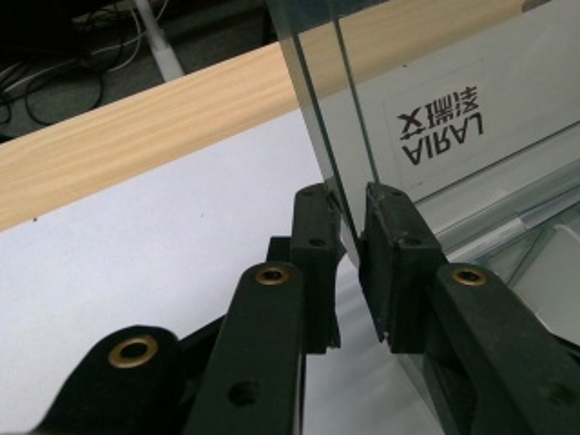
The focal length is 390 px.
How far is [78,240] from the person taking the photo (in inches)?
6.90

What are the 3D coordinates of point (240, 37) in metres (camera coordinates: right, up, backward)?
(-0.182, 0.672, -1.479)

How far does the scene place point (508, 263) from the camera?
0.104 metres

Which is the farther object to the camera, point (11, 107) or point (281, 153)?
point (11, 107)

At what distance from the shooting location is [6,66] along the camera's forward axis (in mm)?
1516

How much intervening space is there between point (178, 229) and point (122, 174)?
7.7 centimetres

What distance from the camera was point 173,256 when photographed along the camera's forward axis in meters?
0.163

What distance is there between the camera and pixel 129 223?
0.580 ft

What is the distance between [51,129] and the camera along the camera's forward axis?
0.258 metres

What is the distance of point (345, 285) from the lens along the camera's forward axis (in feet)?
0.469

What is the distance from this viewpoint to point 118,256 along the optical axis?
167 mm

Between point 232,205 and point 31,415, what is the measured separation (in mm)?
100

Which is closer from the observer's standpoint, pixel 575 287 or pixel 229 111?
pixel 575 287

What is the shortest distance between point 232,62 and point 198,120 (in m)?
0.059

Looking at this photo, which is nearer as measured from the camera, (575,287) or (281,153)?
(575,287)

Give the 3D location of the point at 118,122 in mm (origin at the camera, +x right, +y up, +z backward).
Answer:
(-106, 59, -253)

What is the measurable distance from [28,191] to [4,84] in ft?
5.101

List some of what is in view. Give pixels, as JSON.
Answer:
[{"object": "white label", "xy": [439, 125]}, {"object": "lid", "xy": [499, 98]}]
